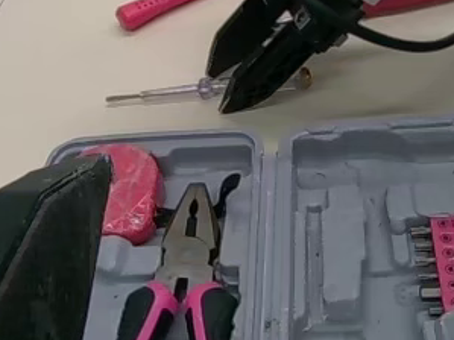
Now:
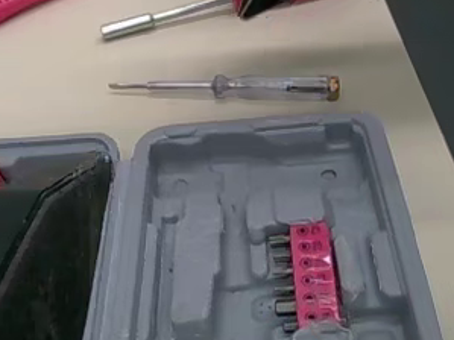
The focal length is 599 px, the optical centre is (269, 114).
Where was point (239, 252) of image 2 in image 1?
[380, 241]
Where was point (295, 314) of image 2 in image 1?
[440, 300]
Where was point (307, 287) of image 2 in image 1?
[451, 275]
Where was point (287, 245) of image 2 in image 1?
[428, 236]
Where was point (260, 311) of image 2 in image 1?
[402, 297]
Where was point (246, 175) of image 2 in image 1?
[383, 170]
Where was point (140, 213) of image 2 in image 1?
[289, 202]
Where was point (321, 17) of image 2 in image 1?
[443, 21]
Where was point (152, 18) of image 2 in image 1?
hidden
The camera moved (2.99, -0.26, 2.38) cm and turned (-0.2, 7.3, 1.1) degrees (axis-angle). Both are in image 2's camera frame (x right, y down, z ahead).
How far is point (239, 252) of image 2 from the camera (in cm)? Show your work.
In image 1: (380, 241)
Lens distortion: small
Corrected for the turn = (380, 241) rotated by (0.2, -7.3, -1.1) degrees = (305, 235)
Shift in x = 305 - 239 = 66 px
Pixels from centre = 305 - 269 = 36 px
Depth = (focal length × move right - pixels from centre × move ahead) / shift = (599 × 2.99 - 36 × 2.38) / 66 = (1791.01 - 85.68) / 66 = 1705.33 / 66 = 25.8 cm
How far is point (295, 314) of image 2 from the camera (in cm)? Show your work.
In image 1: (440, 300)
Lens distortion: small
Corrected for the turn = (440, 300) rotated by (0.2, -7.3, -1.1) degrees = (363, 290)
Shift in x = 363 - 295 = 68 px
Pixels from centre = 363 - 269 = 94 px
Depth = (focal length × move right - pixels from centre × move ahead) / shift = (599 × 2.99 - 94 × 2.38) / 68 = (1791.01 - 223.72) / 68 = 1567.29 / 68 = 23.0 cm
